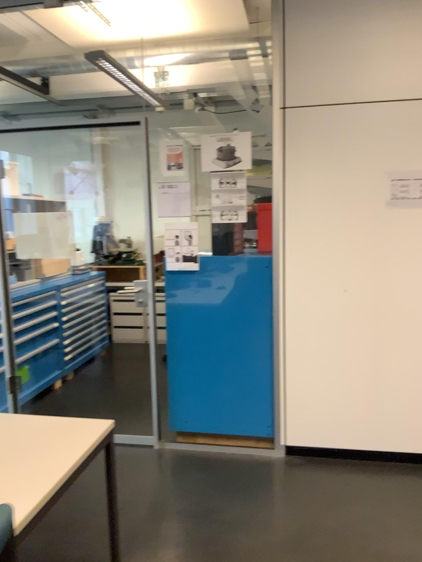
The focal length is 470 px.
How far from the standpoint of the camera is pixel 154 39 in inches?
174

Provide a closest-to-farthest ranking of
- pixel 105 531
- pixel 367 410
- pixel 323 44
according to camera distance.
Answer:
1. pixel 105 531
2. pixel 323 44
3. pixel 367 410

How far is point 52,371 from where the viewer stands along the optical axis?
4.17 m

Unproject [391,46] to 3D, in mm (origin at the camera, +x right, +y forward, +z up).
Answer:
(965, 2527, 1257)

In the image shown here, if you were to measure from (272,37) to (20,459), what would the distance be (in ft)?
7.98

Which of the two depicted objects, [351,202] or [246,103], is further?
[246,103]

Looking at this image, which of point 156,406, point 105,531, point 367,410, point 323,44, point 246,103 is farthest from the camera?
point 246,103

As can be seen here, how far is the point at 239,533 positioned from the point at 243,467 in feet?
1.93

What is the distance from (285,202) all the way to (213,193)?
43 centimetres

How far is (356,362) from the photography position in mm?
2789

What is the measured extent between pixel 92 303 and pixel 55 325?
854 mm

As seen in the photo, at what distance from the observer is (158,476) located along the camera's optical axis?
2.70 m

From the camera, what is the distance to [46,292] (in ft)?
13.1

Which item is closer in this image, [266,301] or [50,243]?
[266,301]

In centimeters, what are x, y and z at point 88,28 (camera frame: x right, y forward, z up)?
(-110, 416, 222)

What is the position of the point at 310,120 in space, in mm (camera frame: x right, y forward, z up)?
(554, 2654, 898)

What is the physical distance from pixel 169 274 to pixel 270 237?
0.68 meters

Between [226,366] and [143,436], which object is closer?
[226,366]

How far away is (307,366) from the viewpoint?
9.34 ft

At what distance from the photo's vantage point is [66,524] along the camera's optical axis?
228 centimetres

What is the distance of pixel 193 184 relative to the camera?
2.83m

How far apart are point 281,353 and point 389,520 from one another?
1024mm

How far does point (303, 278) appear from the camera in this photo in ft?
9.14
